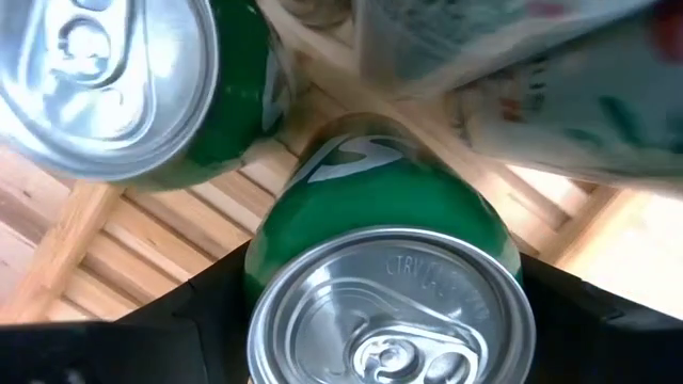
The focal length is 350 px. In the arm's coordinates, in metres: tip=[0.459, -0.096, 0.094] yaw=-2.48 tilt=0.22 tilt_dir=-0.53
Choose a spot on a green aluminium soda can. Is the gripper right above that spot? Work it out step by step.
Green aluminium soda can: pixel (382, 265)
Spot straight below the gripper: (381, 249)
Error right in the picture ≈ 0.000 m
Error up in the picture ≈ 0.011 m (measured in the arm's xy plane; from this camera angle, the point appears below the landing spot)
Picture right, in the arm's axes = (cos(yaw), sin(yaw)) = (cos(-2.48), sin(-2.48)) = (-0.789, -0.614)
Picture up, in the arm's axes = (-sin(yaw), cos(yaw)) = (0.614, -0.789)
Move = error right * picture right + error up * picture up = 0.000 * (-0.789, -0.614) + 0.011 * (0.614, -0.789) = (0.007, -0.009) m
New position = tip + move = (0.459, -0.096) + (0.007, -0.009) = (0.466, -0.105) m
Length of the move = sqrt(0.007^2 + (-0.009)^2) = 0.011 m
Lined up (within 0.02 m)? 0.011 < 0.02, so yes
